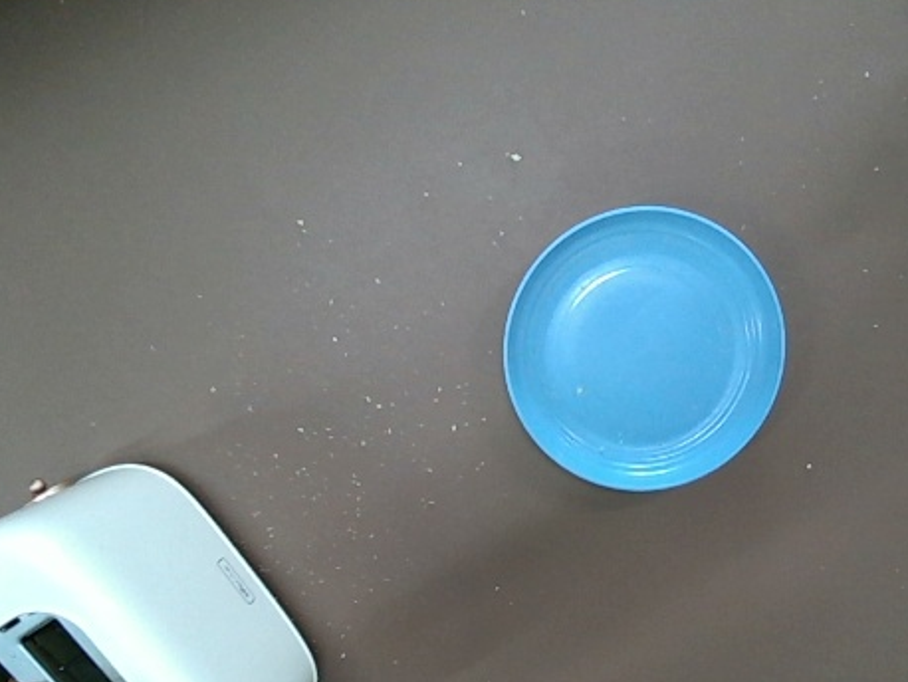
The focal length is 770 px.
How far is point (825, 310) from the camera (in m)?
0.560
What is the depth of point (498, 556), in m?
0.585
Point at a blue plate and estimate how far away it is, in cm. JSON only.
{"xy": [647, 328], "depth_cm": 55.0}
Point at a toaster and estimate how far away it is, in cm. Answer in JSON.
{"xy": [106, 595], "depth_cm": 41.5}
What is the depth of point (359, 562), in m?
0.580
